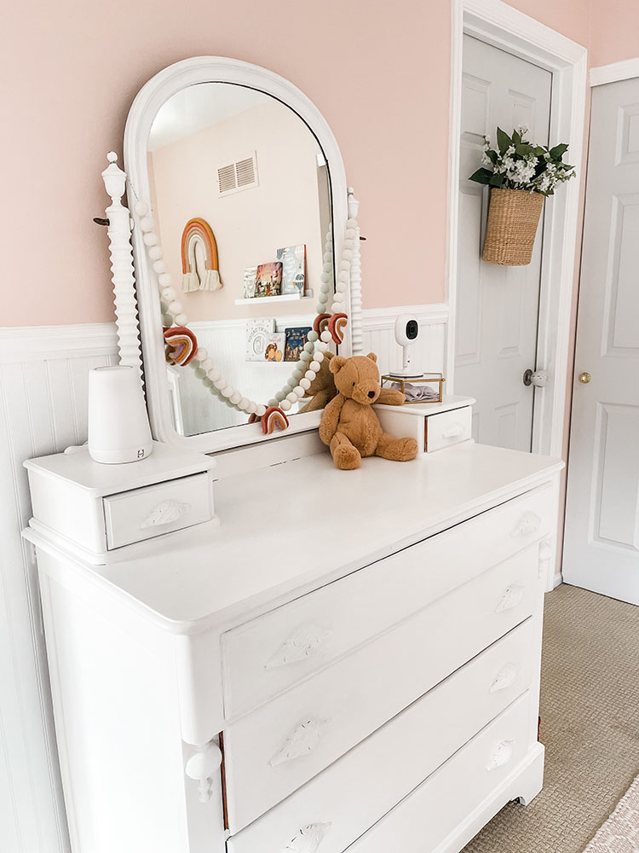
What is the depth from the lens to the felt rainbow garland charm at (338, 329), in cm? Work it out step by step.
Edge pixels: (343, 313), (335, 344)
Physical size parallel to the image plane ≈ 8.1 cm
Size in pixels = √((343 - 335)² + (344 - 313)²) = 32 px
Focal length ≈ 660 px
Distance = focal length · physical size / size in pixels = 660 · 8.1 / 32 = 167.1 cm
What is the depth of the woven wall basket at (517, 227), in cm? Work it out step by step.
Edge pixels: (519, 190), (508, 266)
Physical size parallel to the image plane ≈ 27.4 cm
Size in pixels = √((519 - 508)² + (266 - 190)²) = 77 px
Distance = focal length · physical size / size in pixels = 660 · 27.4 / 77 = 234.9 cm
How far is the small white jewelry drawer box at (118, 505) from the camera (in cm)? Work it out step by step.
Edge pixels: (30, 502), (213, 493)
Physical size parallel to the image plane ≈ 31.1 cm
Size in pixels = √((213 - 30)² + (502 - 493)²) = 183 px
Distance = focal length · physical size / size in pixels = 660 · 31.1 / 183 = 112.2 cm
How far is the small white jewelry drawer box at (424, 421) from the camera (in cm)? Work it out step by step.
Edge pixels: (376, 413), (475, 401)
Physical size parallel to the image plane ≈ 24.8 cm
Size in pixels = √((475 - 376)² + (413 - 401)²) = 100 px
Distance = focal length · physical size / size in pixels = 660 · 24.8 / 100 = 163.7 cm
